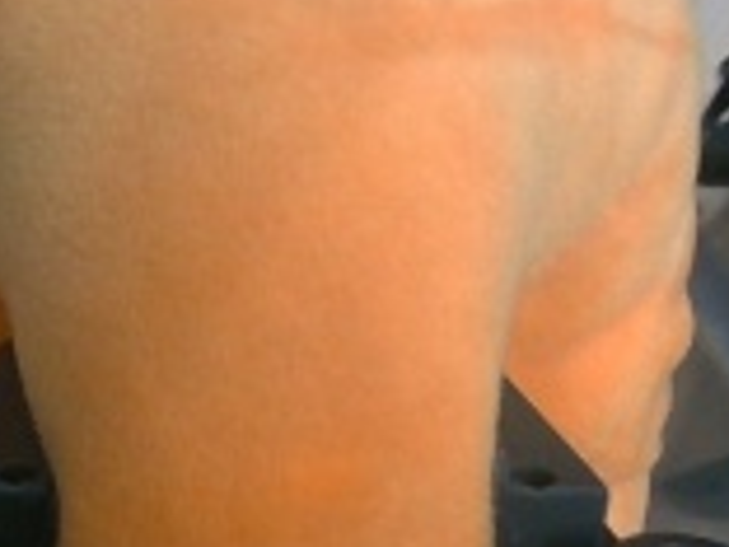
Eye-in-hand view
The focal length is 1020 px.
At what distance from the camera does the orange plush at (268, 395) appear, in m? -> 0.075 m.
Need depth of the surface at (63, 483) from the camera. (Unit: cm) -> 7.8 cm.
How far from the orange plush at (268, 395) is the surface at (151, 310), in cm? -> 1.1 cm.
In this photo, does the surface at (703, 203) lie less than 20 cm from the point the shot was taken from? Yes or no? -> No.
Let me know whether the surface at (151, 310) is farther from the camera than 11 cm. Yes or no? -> No.
